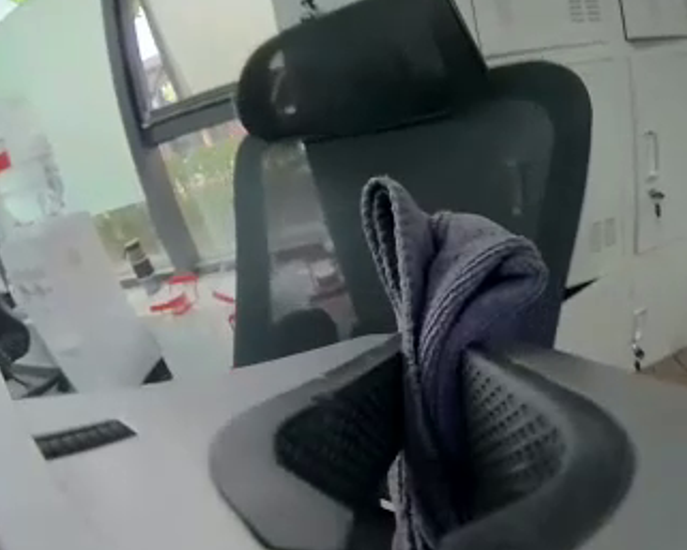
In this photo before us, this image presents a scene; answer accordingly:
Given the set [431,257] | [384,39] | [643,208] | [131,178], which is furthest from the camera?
[131,178]

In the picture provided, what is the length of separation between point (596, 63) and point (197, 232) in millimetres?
1732

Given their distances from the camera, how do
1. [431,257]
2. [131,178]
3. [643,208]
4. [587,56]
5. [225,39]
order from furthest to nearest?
[131,178] > [225,39] > [643,208] > [587,56] > [431,257]

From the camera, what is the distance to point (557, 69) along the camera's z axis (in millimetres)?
217

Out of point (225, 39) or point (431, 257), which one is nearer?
point (431, 257)

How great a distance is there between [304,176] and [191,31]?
1.307 meters

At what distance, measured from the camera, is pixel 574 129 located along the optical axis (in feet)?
0.727

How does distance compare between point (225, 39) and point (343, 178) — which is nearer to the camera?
point (343, 178)

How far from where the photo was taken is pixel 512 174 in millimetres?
274

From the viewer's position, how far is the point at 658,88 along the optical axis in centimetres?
36.2

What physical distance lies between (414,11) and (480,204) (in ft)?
0.742

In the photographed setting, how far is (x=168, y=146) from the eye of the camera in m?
1.413

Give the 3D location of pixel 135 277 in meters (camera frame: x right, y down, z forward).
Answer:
(-1.094, 0.061, 1.703)

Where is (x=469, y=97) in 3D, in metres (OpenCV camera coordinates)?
(0.123, -0.175, 0.273)

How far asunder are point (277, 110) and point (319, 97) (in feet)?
0.241

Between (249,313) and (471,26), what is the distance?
1.924ft

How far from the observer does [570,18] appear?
34.0 centimetres

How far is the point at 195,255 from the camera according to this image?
1676 mm

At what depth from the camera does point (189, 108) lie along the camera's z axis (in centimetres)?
123.5

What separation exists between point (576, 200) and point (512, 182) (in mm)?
65

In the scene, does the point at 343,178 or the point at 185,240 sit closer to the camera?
the point at 343,178

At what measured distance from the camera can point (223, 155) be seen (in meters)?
1.402

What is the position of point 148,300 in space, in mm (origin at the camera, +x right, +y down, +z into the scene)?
(-937, 160, 1582)
